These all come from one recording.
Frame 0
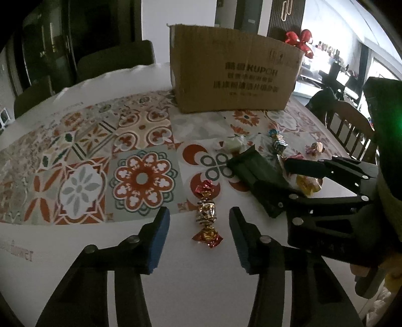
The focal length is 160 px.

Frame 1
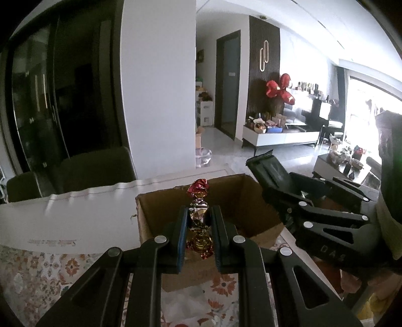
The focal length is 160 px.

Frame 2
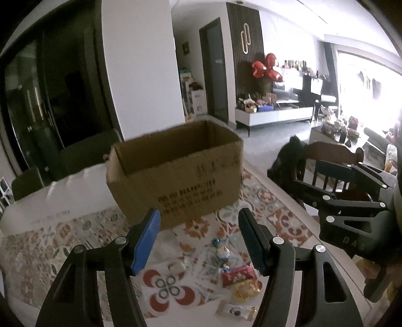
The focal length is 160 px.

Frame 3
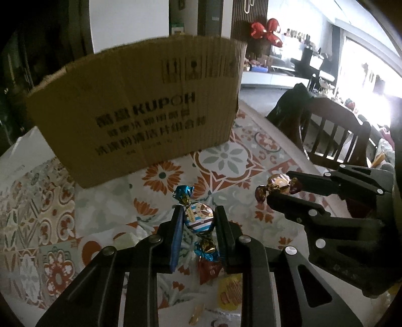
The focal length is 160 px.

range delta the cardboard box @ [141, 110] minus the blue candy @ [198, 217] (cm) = 2.2
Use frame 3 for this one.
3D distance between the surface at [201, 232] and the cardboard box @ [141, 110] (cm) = 12.0
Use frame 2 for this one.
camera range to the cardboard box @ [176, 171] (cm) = 22.6
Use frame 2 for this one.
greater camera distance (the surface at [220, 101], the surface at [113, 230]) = surface at [220, 101]
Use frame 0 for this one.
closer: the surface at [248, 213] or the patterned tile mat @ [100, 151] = surface at [248, 213]
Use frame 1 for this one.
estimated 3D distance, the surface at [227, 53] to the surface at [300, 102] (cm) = 174.7
